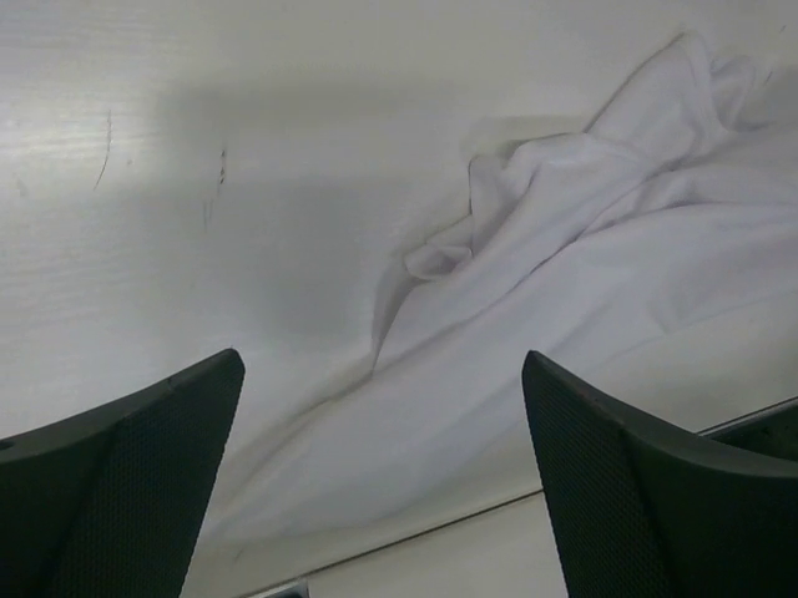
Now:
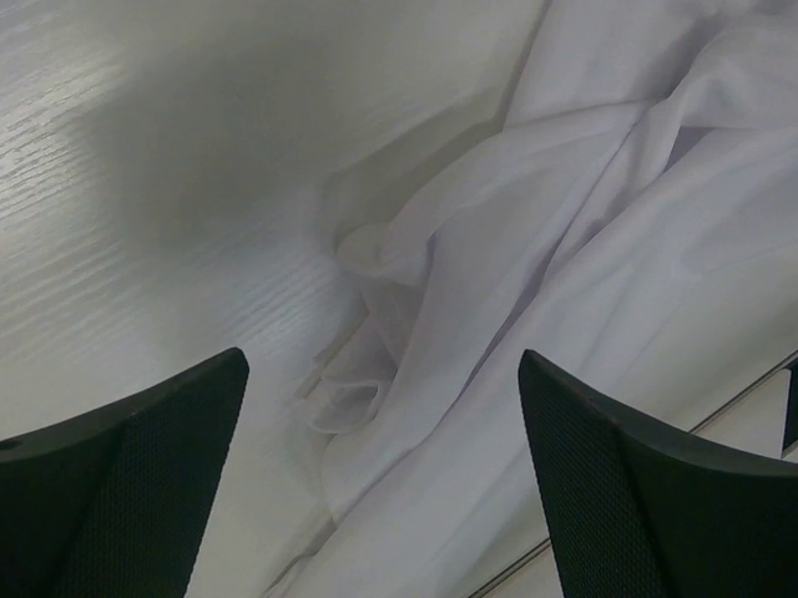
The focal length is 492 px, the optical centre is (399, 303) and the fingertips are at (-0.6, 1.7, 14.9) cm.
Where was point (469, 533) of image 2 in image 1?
[456, 441]
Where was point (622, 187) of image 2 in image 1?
[633, 208]
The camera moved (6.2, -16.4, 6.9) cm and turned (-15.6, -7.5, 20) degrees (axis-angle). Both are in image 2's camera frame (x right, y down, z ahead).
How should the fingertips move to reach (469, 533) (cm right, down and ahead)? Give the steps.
Match in image 1: (456, 441)
Lens distortion: small
With the camera's turn undone = (456, 441) rotated by (15.6, 7.5, -20) degrees = (540, 269)
Shift in y = 269 − 533 = -264 px
Pixels from centre = 269 − 303 = -34 px
Depth = (focal length × move down − pixels from centre × move ahead) ÷ shift = (492 × (-16.4) − (-34) × 6.9) ÷ (-264) = (-8068.8 − (-234.6)) ÷ (-264) = -7834.2 ÷ (-264) = 29.7 cm
Right of the camera = (x − centre x) × depth ÷ focal length = (469 − 399) × 29.7 ÷ 492 = 4.2 cm
Down from the camera = (y − centre y) × depth ÷ focal length = (533 − 303) × 29.7 ÷ 492 = 13.9 cm
From the fingertips = (right, down, depth) − fingertips = (4.2, 13.9, 29.7) − (-0.6, 1.7, 14.9) = (4.8, 12.2, 14.8) cm
If I closed now, would that point be between the fingertips? no
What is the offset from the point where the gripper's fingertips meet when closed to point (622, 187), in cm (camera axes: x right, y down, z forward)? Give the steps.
Match in image 1: (633, 208)
Lens distortion: small
With the camera's turn undone = (633, 208) rotated by (15.6, 7.5, -20) degrees = (669, -61)
Shift in y = -61 − 187 = -248 px
Pixels from centre = -61 − 303 = -364 px
Depth = (focal length × move down − pixels from centre × move ahead) ÷ shift = (492 × (-16.4) − (-364) × 6.9) ÷ (-248) = (-8068.8 − (-2511.6)) ÷ (-248) = -5557.2 ÷ (-248) = 22.4 cm
Right of the camera = (x − centre x) × depth ÷ focal length = (622 − 399) × 22.4 ÷ 492 = 10.2 cm
Down from the camera = (y − centre y) × depth ÷ focal length = (187 − 303) × 22.4 ÷ 492 = -5.3 cm
From the fingertips = (right, down, depth) − fingertips = (10.2, -5.3, 22.4) − (-0.6, 1.7, 14.9) = (10.8, -7.0, 7.5) cm
If I closed now, would that point be between the fingertips? no
